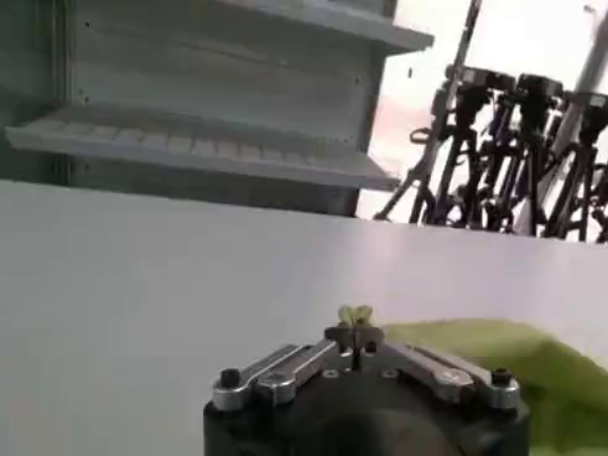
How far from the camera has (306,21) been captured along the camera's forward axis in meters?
0.897

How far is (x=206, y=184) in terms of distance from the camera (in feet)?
4.373

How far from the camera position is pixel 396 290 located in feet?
1.338

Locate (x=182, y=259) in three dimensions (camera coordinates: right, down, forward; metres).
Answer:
(-0.114, 0.030, 0.392)

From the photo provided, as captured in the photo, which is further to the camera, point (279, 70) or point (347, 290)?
point (279, 70)

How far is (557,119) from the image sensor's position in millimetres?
1518

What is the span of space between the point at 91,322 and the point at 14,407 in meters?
0.075

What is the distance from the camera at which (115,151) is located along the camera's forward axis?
3.052 feet

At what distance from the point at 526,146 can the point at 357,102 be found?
58.7 centimetres

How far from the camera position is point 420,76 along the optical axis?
54.54 inches

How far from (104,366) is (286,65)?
3.852 feet

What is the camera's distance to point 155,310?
315mm

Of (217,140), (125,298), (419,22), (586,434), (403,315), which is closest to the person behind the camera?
(586,434)

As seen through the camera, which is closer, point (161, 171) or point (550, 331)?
point (550, 331)

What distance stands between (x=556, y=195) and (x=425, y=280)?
145.7 cm

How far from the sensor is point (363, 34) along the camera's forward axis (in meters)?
0.937

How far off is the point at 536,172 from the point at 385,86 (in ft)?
2.039

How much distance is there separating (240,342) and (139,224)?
211 mm

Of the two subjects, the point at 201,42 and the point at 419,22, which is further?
the point at 419,22

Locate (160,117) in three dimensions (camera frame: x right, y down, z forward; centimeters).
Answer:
(-41.7, -32.3, 122.1)

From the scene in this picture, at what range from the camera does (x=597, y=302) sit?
464 mm

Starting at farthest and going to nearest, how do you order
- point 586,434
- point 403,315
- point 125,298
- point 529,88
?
1. point 529,88
2. point 403,315
3. point 125,298
4. point 586,434

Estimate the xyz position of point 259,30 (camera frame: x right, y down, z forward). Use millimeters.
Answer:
(-130, -583, 1219)
